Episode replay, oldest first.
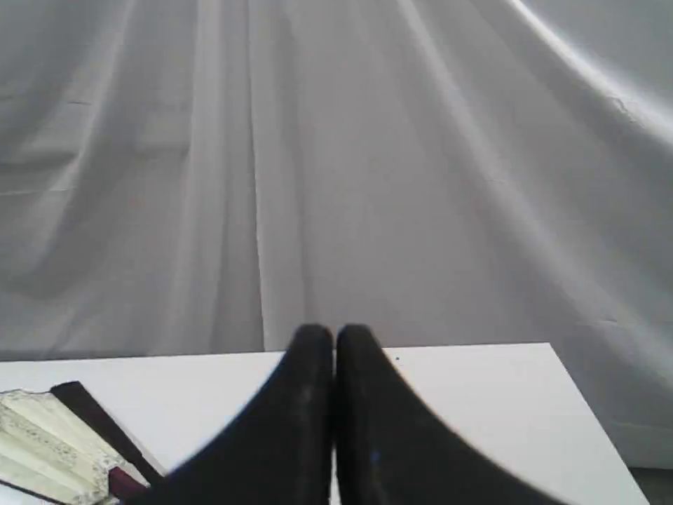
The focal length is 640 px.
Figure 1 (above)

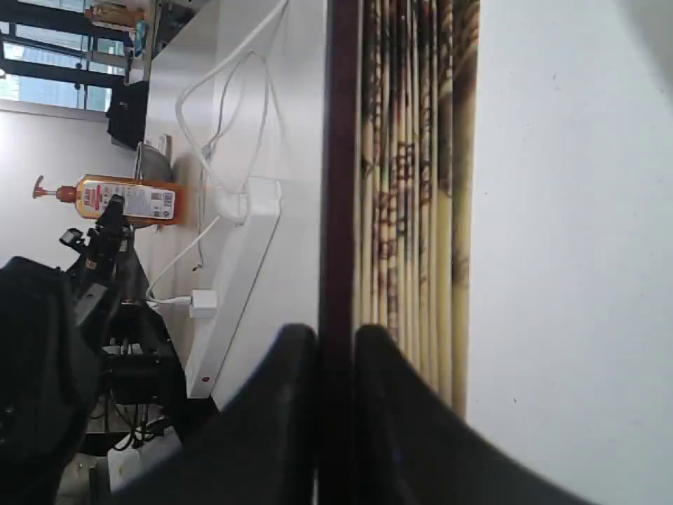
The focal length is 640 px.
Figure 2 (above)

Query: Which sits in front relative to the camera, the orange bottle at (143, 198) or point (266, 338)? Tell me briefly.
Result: Point (266, 338), by the look of it.
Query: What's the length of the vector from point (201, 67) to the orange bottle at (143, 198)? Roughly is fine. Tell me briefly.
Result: About 0.34 metres apart.
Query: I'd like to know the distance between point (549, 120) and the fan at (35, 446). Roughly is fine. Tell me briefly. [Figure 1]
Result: Straight line: 0.65 metres.
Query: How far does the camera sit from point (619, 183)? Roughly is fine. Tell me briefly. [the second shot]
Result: I'd estimate 0.25 metres.
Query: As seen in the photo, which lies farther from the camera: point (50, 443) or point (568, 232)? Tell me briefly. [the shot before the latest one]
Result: The more distant is point (568, 232).
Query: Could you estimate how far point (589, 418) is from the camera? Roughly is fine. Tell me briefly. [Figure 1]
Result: Roughly 0.63 metres.
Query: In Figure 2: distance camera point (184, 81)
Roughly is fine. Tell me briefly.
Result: It's roughly 1.39 metres from the lens.
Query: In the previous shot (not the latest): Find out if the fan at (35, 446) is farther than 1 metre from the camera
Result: no
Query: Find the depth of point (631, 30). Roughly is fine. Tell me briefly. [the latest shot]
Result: I'd estimate 0.25 metres.
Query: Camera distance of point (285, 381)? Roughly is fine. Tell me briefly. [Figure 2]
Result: 0.09 metres or so.
